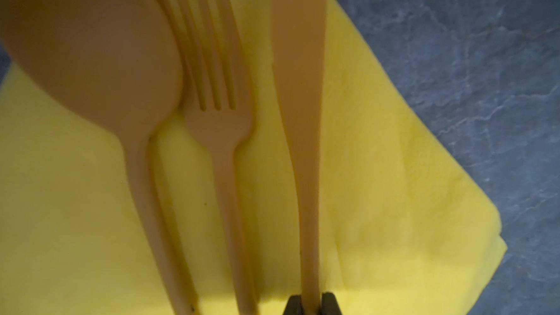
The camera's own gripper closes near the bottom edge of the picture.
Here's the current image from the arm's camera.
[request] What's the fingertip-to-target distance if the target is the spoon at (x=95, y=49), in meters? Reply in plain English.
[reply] The separation between the fingertips and the spoon at (x=95, y=49) measures 0.112 m.
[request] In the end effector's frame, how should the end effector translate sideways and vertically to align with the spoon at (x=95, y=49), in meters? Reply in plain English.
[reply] The in-plane displacement from the gripper axis to the spoon at (x=95, y=49) amounts to 0.061 m left and 0.093 m up.
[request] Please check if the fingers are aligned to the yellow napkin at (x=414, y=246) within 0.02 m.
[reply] No.
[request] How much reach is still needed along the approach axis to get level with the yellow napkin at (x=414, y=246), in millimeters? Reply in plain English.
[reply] In the gripper's forward direction, the gap from the tips to the yellow napkin at (x=414, y=246) measures 16 mm.
